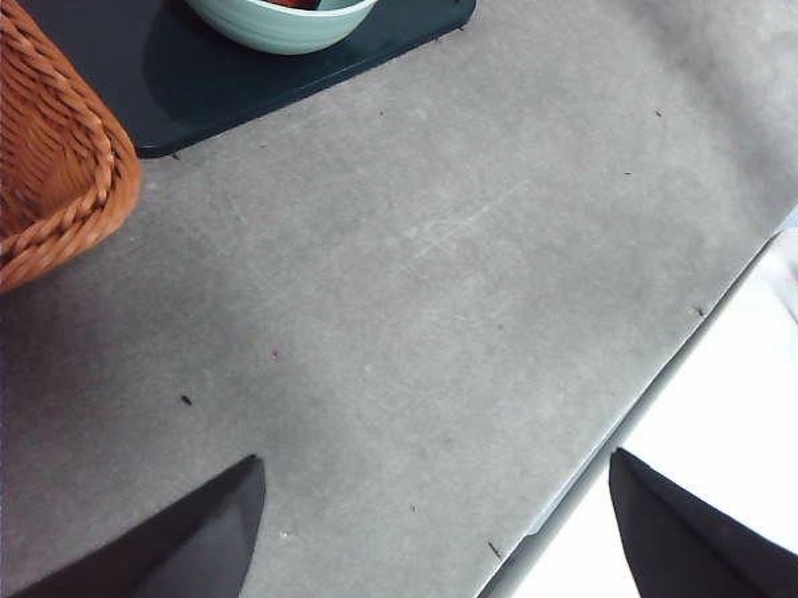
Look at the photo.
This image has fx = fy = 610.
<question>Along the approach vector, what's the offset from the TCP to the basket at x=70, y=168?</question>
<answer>Something like 13.2 centimetres.</answer>
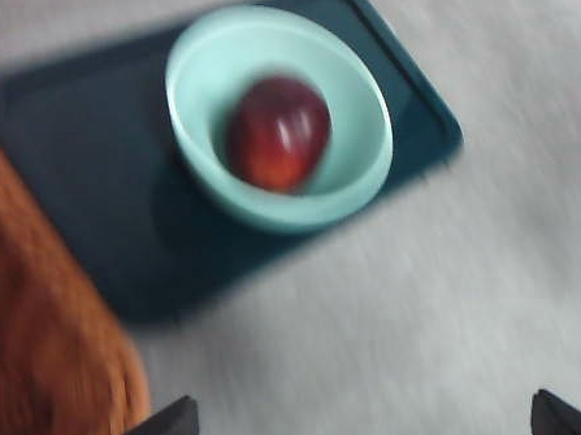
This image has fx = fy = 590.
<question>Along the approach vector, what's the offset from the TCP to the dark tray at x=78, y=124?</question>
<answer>Something like 23.2 centimetres.</answer>
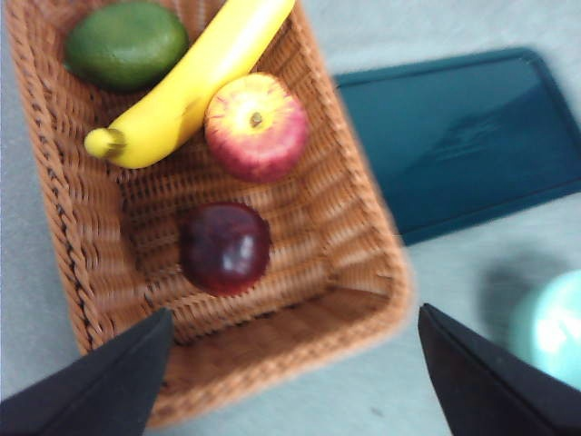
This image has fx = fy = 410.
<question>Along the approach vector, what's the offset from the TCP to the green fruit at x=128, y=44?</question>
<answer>Something like 19.4 centimetres.</answer>
